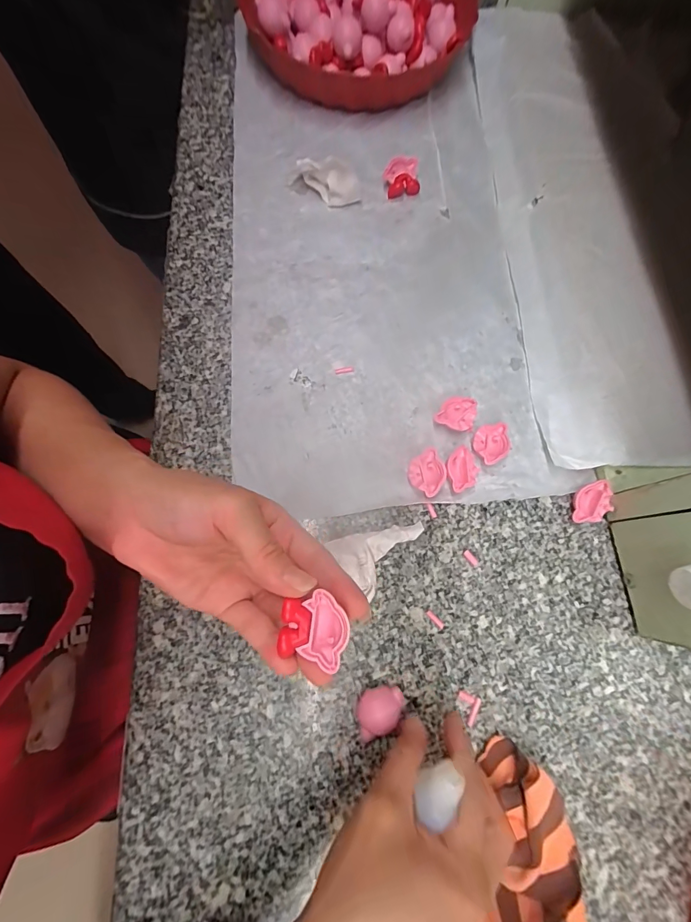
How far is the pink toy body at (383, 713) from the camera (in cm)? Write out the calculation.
Edge pixels: (381, 686), (381, 737)
Real span ≈ 3.5 cm
Span in the image = 737 − 686 = 51 px
Focal length ≈ 370 px
Depth = focal length × real span / span in the image = 370 × 3.5 / 51 = 25.4 cm
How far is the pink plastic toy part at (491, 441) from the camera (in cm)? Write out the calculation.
Edge pixels: (490, 424), (490, 466)
Real span ≈ 3.4 cm
Span in the image = 466 − 424 = 42 px
Depth = focal length × real span / span in the image = 370 × 3.4 / 42 = 30.0 cm
